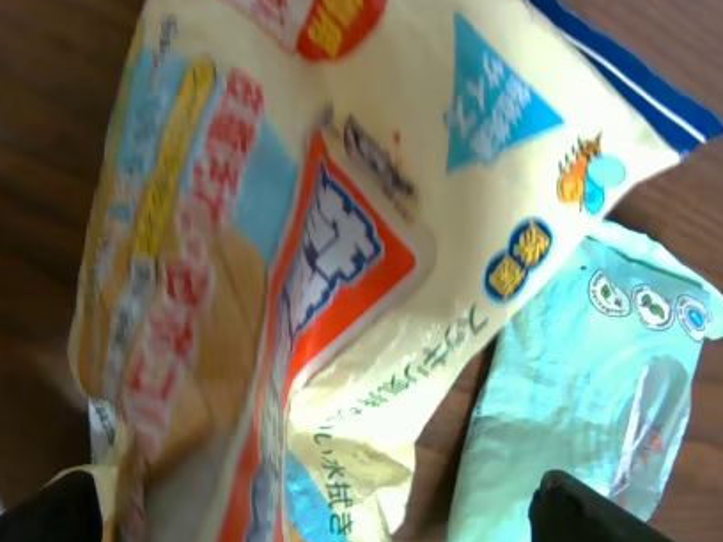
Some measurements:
Query: whats the distance to the teal packet from the gripper fingers
Roughly is fine.
Result: 4 inches.
